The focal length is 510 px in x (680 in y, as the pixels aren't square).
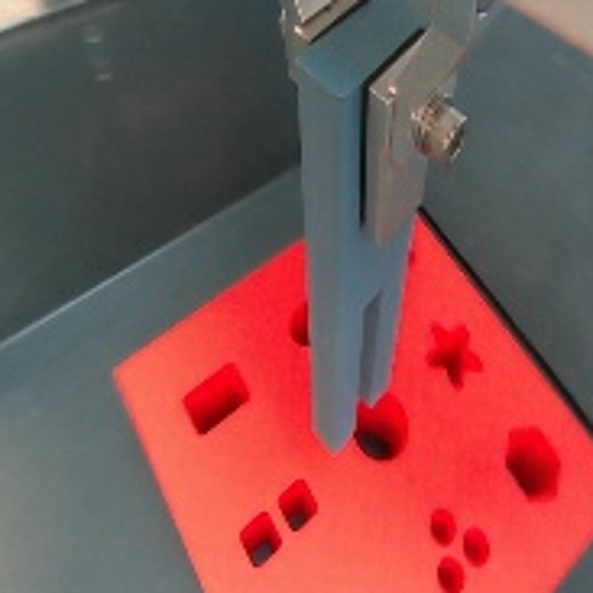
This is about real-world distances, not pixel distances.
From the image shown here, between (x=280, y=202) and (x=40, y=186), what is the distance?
188 millimetres

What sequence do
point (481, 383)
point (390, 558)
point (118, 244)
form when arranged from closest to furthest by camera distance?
point (390, 558) → point (481, 383) → point (118, 244)

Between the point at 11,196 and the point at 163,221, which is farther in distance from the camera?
the point at 163,221

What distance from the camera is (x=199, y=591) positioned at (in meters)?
0.315

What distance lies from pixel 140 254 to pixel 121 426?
0.365ft

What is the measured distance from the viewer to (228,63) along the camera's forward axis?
1.278 feet

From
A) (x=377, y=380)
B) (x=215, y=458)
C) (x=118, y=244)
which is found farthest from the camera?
(x=118, y=244)

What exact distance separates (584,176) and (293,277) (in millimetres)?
226

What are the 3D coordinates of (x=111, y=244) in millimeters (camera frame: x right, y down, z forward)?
(-142, -30, 402)

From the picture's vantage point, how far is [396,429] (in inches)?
12.97

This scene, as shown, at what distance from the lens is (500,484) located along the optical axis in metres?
0.295

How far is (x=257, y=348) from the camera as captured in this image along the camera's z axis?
332 mm

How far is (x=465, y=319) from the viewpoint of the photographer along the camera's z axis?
1.132ft

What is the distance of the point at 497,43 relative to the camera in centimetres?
40.2

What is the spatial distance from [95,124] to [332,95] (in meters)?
0.286

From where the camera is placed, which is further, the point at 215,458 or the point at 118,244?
the point at 118,244

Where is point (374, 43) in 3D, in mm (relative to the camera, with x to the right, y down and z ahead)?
(19, -47, 123)

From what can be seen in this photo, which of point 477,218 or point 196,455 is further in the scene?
point 477,218

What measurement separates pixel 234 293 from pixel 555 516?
22.7 cm

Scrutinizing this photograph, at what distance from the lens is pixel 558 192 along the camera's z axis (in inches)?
14.72

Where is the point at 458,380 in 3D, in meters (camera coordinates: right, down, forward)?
(0.116, 0.045, 0.353)

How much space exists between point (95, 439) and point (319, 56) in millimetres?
297

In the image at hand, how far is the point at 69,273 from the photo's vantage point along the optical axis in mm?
393
